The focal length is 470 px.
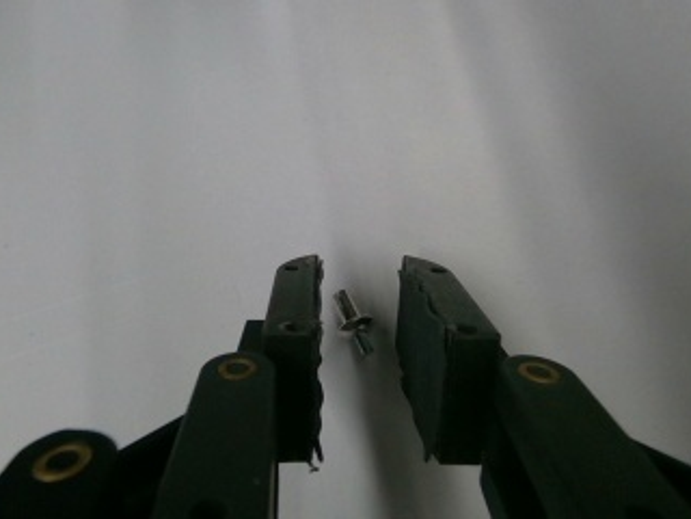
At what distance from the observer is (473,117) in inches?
5.05

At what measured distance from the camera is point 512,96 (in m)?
0.13

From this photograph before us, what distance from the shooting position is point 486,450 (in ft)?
0.23

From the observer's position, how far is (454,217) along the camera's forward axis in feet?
0.40

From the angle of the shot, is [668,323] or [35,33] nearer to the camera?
[668,323]

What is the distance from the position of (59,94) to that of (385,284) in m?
0.13

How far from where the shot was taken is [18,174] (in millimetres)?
144

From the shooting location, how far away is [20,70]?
155mm

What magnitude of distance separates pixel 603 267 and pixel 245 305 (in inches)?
3.47

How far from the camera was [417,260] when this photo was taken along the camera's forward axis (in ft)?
0.31

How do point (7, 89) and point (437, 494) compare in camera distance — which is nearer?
point (437, 494)

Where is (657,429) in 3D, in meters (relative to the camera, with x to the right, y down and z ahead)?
(0.066, 0.036, 0.104)

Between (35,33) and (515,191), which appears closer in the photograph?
(515,191)

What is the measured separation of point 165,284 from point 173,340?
0.02m

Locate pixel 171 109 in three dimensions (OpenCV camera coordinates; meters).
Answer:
(-0.054, -0.047, 0.142)

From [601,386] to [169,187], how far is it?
0.12 metres

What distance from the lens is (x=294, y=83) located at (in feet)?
0.46

